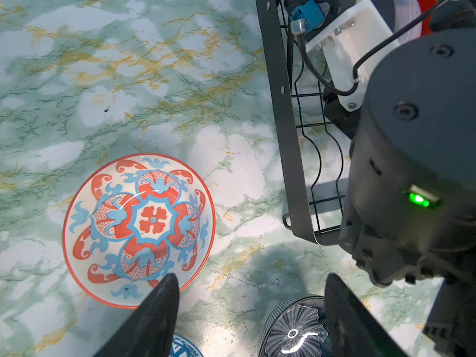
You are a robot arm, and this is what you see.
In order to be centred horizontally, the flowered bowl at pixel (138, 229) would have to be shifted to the right.
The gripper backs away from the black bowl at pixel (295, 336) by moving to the left.
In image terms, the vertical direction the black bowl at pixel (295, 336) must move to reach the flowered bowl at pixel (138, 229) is up.
